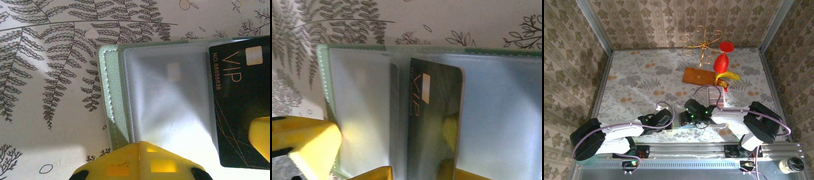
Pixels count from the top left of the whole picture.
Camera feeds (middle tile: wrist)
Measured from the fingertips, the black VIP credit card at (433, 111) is 1.4 inches away.
